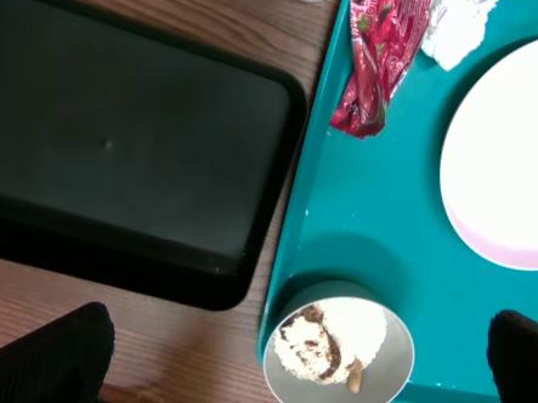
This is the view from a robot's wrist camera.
Shifting the gripper to the camera's right: is that moving closer to the white tissue? Answer in JSON.
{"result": "yes"}
If this photo were flipped top to bottom, which half would the white tissue appear in, left or right? Answer in JSON.
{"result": "right"}
